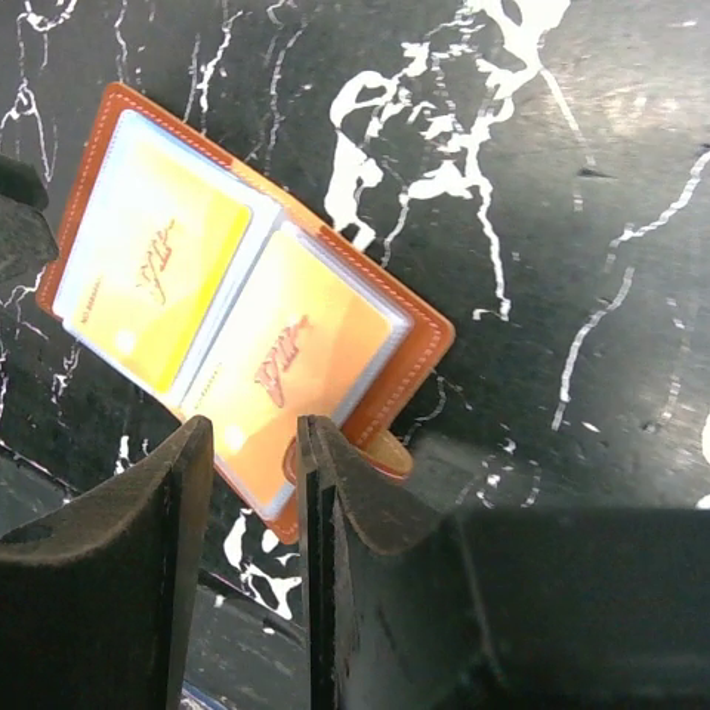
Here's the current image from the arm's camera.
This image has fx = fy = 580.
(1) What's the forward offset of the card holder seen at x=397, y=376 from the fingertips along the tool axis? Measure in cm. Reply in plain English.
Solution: Moving straight along its axis, the tool tip reaches the level of the card holder seen at x=397, y=376 after 3.1 centimeters.
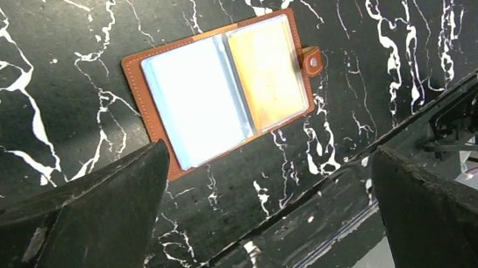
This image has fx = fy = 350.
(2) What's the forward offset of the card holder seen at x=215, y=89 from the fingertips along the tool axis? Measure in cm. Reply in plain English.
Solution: Moving straight along its axis, the tool tip reaches the level of the card holder seen at x=215, y=89 after 11.1 centimeters.
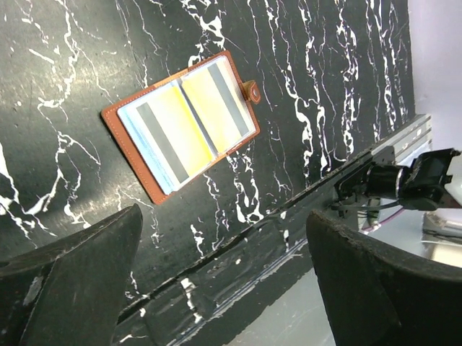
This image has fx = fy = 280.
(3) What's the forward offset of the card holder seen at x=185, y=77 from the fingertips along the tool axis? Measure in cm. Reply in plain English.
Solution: Moving straight along its axis, the tool tip reaches the level of the card holder seen at x=185, y=77 after 17.8 centimeters.
